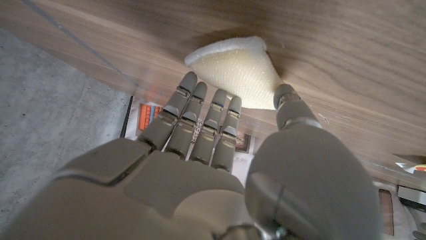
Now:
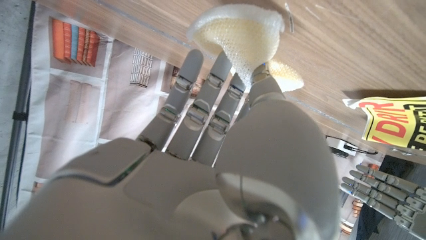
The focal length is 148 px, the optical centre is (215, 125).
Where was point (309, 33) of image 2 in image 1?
[341, 125]
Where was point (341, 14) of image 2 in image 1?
[364, 120]
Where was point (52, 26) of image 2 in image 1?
[140, 109]
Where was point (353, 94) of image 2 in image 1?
[407, 157]
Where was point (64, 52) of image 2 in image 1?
[144, 124]
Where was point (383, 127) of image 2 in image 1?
out of view
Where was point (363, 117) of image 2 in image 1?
out of view
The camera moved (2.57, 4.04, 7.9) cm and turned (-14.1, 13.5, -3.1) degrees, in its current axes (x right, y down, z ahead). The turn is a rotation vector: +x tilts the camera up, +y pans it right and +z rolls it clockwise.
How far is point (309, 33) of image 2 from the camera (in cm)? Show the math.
Same point in image 1: (341, 125)
Lens distortion: small, but non-square pixels can throw off triangulation
Depth by eye ≈ 15.1 cm
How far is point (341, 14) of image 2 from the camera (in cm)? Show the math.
Same point in image 1: (364, 120)
Lens distortion: small, but non-square pixels can throw off triangulation
Depth by eye ≈ 11.9 cm
